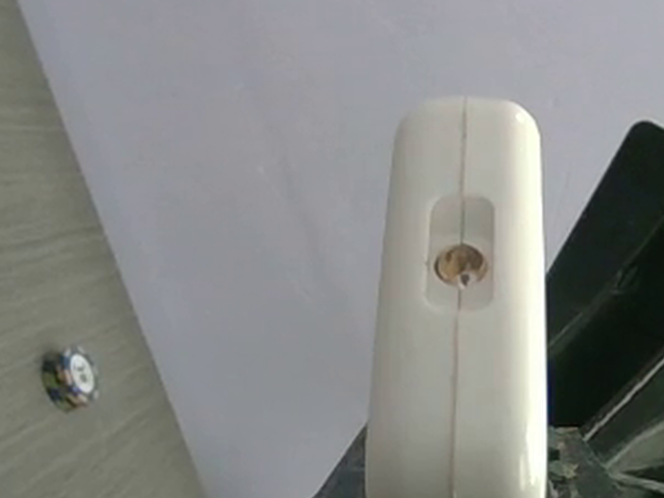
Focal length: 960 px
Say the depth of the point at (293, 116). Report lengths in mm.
827 mm
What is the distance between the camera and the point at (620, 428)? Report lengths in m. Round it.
0.20 m
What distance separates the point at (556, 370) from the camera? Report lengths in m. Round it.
0.22 m
